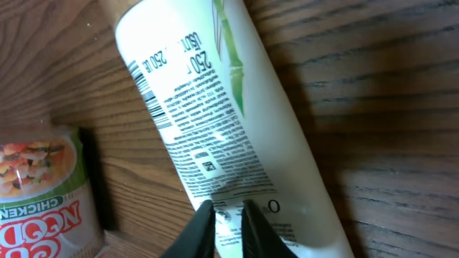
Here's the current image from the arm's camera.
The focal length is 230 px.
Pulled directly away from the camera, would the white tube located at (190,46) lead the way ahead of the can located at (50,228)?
No
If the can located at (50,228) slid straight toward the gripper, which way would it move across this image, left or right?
Right
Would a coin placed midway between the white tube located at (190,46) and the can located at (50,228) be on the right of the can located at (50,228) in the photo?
Yes
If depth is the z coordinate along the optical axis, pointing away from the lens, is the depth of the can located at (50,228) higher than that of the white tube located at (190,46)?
Yes
